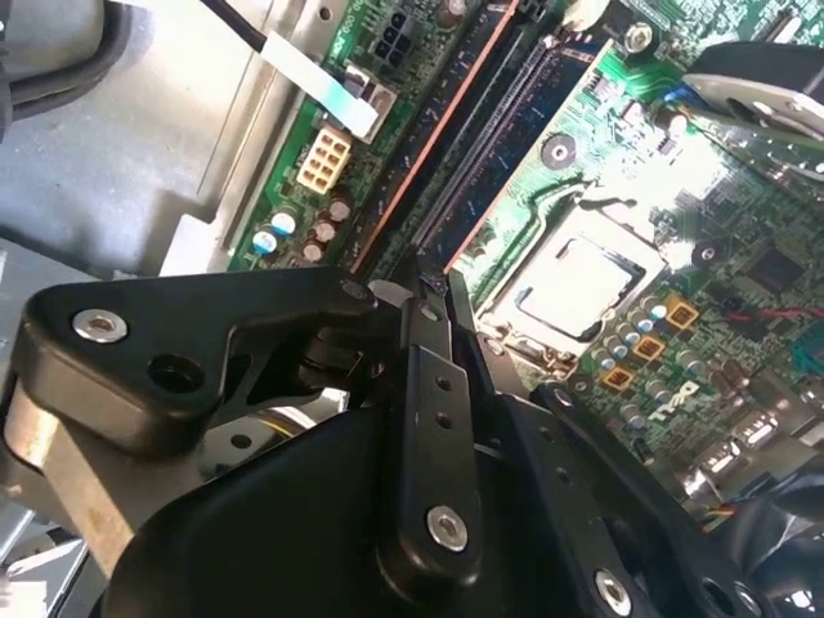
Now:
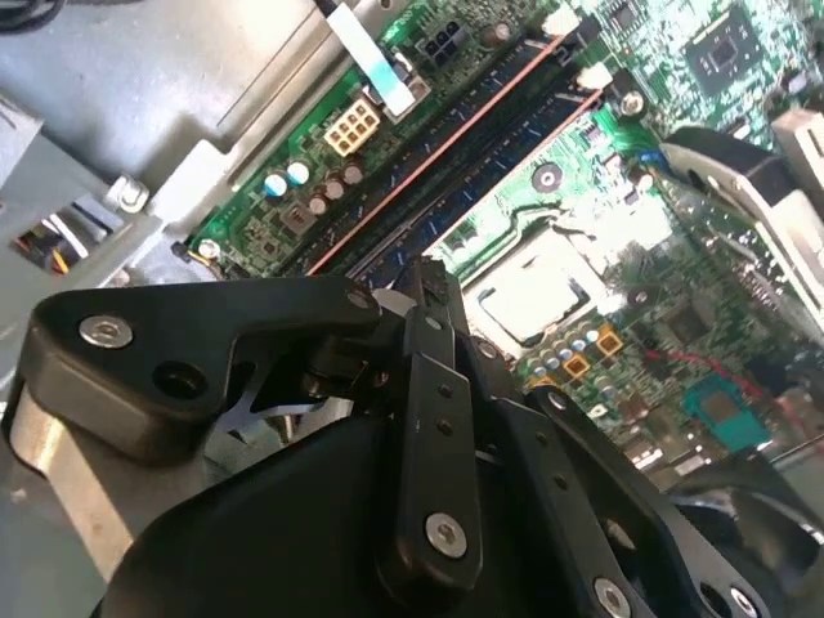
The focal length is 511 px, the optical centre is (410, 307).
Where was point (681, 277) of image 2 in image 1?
[753, 219]
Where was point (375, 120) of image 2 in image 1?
[345, 146]
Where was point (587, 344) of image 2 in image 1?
[656, 321]
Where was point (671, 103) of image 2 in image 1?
[688, 21]
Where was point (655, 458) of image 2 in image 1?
[772, 429]
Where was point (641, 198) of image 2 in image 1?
[679, 143]
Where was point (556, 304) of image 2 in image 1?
[607, 288]
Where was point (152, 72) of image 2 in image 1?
[119, 160]
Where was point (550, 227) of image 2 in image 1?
[577, 204]
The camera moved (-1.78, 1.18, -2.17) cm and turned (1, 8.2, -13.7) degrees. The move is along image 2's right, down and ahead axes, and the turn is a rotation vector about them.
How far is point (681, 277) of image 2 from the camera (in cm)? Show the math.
Match in image 1: (753, 219)
Lens distortion: small
Without the rotation = (753, 219) rotated by (-1, -8.2, 13.7) degrees = (665, 303)
Shift in y = 303 - 277 = 26 px
Pixels from centre = 303 - 307 = -4 px
Depth = (focal length * move down - pixels from centre * move ahead) / shift = (511 * 1.18 - (-4) * (-2.17)) / 26 = (602.98 - 8.68) / 26 = 594.3 / 26 = 22.9 cm
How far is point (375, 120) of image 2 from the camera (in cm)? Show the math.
Match in image 1: (345, 146)
Lens distortion: small
Without the rotation = (345, 146) rotated by (-1, -8.2, 13.7) degrees = (310, 132)
Shift in x = 310 - 375 = -65 px
Pixels from centre = 310 - 410 = -100 px
Depth = (focal length * move right - pixels from centre * move ahead) / shift = (511 * (-1.78) - (-100) * (-2.17)) / (-65) = (-909.58 - 217) / (-65) = -1126.58 / (-65) = 17.3 cm
